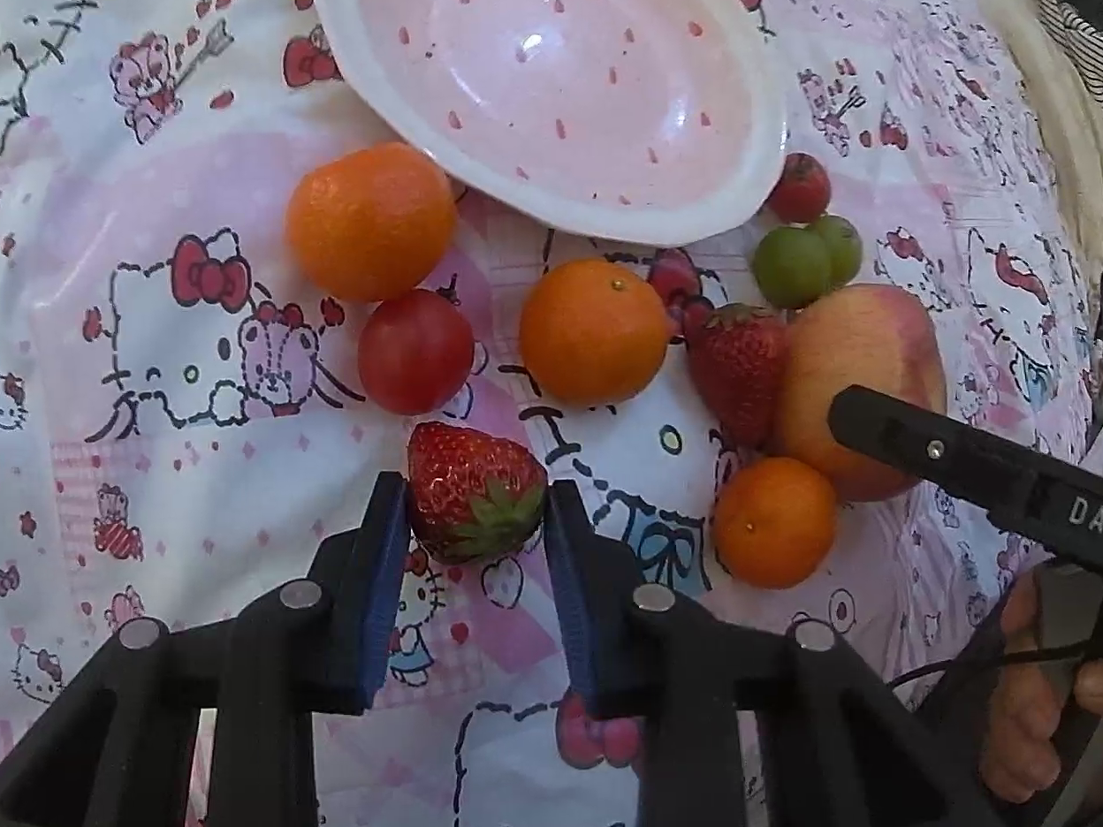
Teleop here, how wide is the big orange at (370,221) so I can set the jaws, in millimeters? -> About 43 millimeters across.
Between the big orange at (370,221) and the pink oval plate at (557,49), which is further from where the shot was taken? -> The more distant is the pink oval plate.
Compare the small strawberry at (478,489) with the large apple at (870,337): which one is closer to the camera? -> The small strawberry is in front.
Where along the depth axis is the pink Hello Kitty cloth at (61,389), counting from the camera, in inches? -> Depth: 4.6 inches.
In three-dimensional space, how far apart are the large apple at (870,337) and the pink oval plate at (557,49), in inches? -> Close to 6.4 inches.
